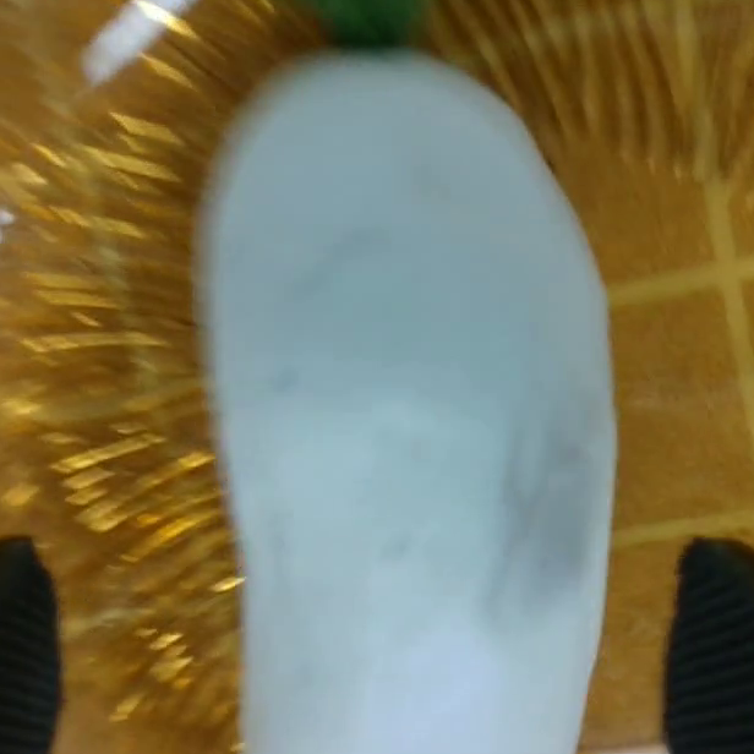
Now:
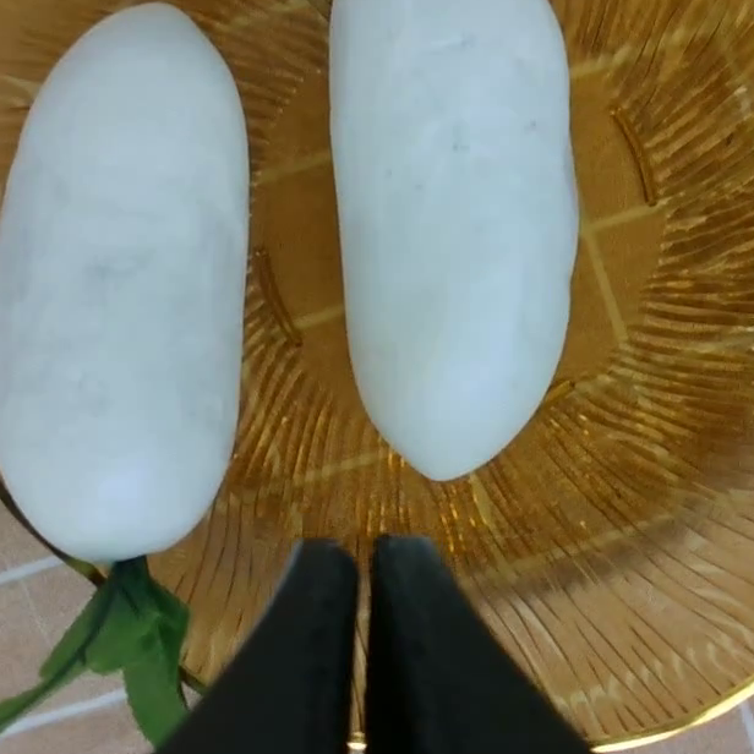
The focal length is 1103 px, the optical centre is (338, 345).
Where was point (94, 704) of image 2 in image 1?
out of view
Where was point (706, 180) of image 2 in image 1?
out of view
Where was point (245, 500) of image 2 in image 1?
out of view
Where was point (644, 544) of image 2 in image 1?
out of view
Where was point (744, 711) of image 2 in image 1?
out of view
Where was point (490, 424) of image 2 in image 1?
out of view
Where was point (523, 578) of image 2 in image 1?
out of view
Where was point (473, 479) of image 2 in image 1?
out of view
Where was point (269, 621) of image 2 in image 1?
on the gripper
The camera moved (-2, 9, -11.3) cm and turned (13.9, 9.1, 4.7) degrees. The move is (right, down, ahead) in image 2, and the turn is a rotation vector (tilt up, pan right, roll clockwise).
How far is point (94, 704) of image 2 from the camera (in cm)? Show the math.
In image 1: out of view, so can't triangulate
Estimated depth ≈ 28.8 cm
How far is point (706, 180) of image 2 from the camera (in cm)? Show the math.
In image 1: out of view, so can't triangulate
Estimated depth ≈ 27.5 cm
